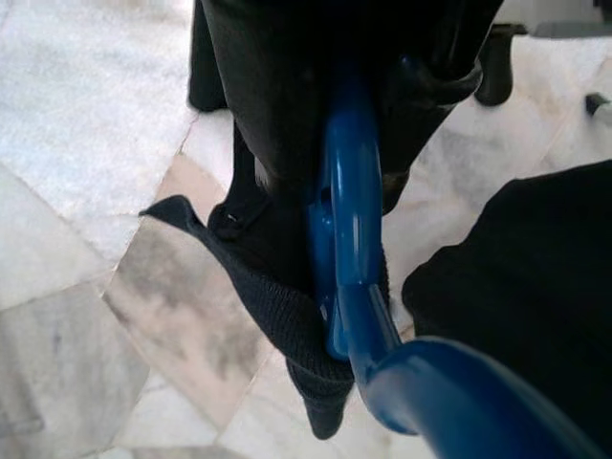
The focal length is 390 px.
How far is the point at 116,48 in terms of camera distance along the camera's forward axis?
0.613m

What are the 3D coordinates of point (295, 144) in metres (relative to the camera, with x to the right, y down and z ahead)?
(-0.002, -0.014, 0.070)

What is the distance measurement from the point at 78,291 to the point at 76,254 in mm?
60

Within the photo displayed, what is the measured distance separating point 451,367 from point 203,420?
0.674m

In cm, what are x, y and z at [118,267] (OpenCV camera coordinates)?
(-30.6, 6.9, 62.6)

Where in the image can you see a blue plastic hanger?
[348,259]

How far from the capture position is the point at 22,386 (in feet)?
2.079

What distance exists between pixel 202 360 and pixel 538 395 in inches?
25.34

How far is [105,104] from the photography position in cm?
61.1

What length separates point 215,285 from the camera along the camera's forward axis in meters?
0.631

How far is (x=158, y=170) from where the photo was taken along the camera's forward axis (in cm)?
61.1

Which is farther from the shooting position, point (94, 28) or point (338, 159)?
point (94, 28)

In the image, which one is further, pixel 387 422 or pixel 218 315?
pixel 218 315

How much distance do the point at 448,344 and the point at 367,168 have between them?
0.034m

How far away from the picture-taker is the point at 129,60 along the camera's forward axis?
2.006 ft

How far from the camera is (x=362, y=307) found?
0.071 meters

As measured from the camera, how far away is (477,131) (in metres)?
0.637
